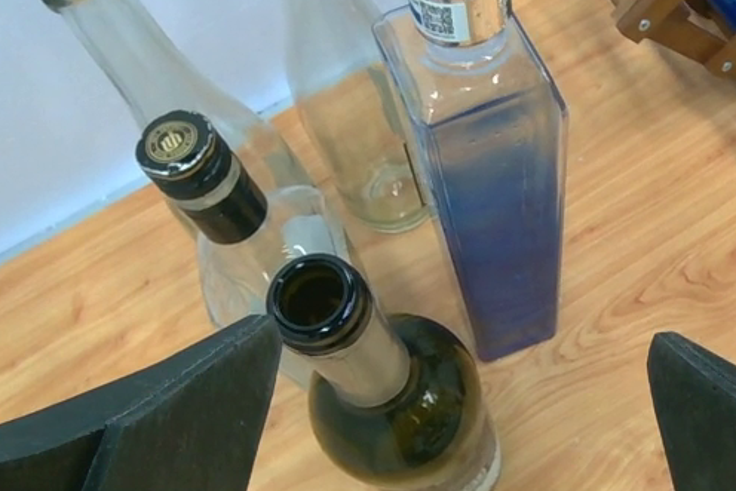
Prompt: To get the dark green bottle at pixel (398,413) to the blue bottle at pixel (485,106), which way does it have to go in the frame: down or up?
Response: up

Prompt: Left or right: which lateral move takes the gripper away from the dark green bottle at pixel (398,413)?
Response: right

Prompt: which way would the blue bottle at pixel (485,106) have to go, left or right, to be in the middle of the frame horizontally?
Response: left

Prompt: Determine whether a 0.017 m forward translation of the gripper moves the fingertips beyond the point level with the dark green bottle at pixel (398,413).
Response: no

